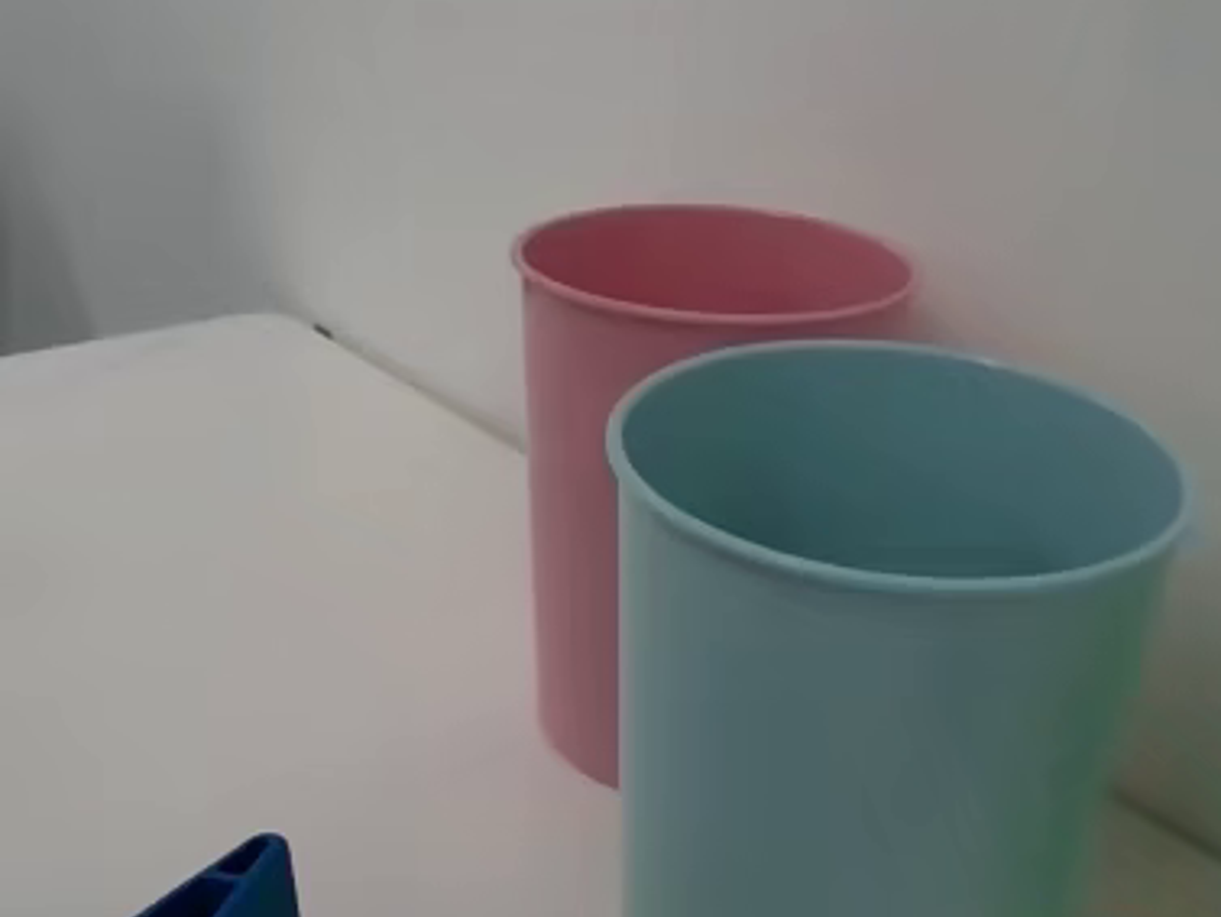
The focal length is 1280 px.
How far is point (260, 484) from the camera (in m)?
0.77
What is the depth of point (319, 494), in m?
0.76
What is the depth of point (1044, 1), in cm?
48.9
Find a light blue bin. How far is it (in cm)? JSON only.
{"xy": [876, 688], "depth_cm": 30.3}
